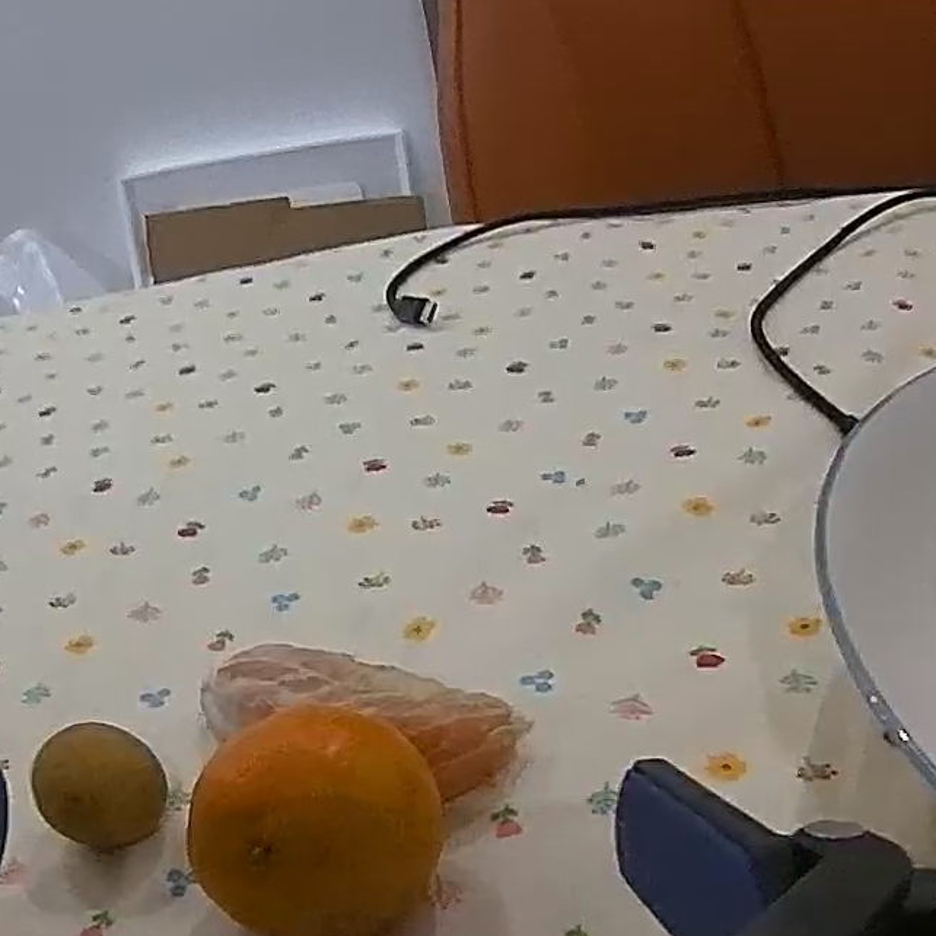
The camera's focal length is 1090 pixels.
If the image is turned a quarter turn counterclockwise, does the larger orange at column 314, row 818 end up lower or higher than the green fruit at column 102, row 785?
Answer: higher
Measured horizontally, which is nearer the left border of the photo: the green fruit at column 102, row 785 or the larger orange at column 314, row 818?
Answer: the green fruit
